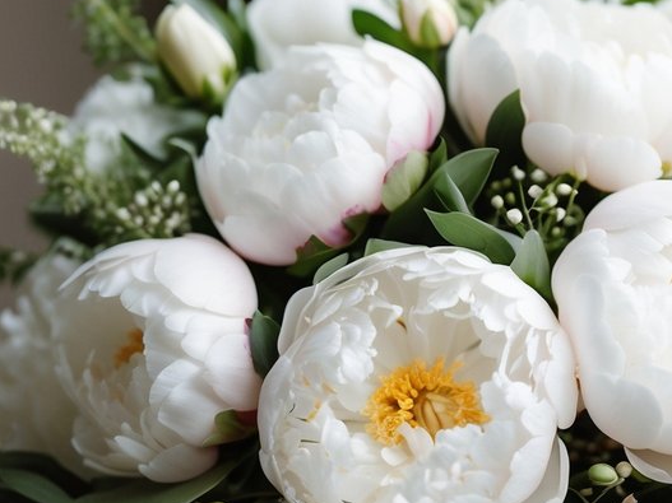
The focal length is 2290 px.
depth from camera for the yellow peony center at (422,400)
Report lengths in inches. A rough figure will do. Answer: It's 28 in away.
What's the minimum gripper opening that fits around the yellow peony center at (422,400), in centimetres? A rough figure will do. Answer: Roughly 3 cm.
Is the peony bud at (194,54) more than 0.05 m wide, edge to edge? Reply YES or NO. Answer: NO
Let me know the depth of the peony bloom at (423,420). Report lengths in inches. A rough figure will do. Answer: 28 in, roughly.
